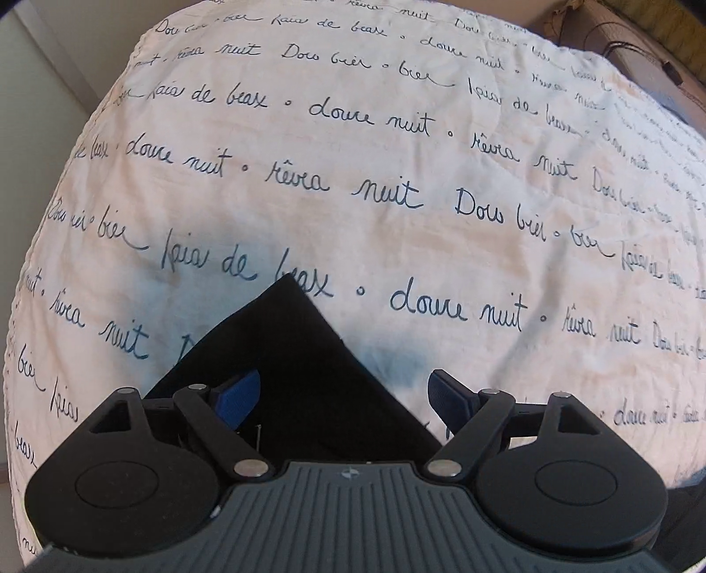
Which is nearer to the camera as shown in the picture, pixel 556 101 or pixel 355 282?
pixel 355 282

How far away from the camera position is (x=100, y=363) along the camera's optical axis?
148mm

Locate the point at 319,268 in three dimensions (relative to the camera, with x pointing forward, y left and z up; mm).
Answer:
(169, 14, 15)

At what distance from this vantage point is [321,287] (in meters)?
0.167

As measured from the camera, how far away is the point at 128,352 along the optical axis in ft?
0.497

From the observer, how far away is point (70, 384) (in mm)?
142

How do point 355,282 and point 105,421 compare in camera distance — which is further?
point 355,282

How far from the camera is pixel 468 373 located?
0.162 meters

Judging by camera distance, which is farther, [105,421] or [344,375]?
[344,375]

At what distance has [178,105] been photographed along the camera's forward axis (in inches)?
7.27

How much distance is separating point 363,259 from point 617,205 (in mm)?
221

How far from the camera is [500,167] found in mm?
190

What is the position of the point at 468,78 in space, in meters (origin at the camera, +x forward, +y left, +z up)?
(0.208, -0.098, 0.176)

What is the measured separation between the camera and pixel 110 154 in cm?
17.4

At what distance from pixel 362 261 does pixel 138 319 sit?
128 mm

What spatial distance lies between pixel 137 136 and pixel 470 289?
0.239 meters

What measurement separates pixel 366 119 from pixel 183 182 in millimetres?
122

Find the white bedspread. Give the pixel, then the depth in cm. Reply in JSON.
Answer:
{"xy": [397, 176], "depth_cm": 18.3}
